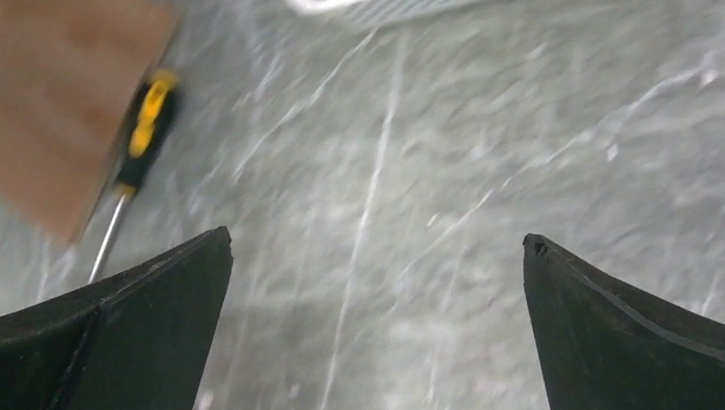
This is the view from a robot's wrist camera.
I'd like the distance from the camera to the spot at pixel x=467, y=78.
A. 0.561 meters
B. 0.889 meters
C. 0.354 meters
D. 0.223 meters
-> C
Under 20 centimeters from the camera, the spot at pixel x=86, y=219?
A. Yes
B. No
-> B
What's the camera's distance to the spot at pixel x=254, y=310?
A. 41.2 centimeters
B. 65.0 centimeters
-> A
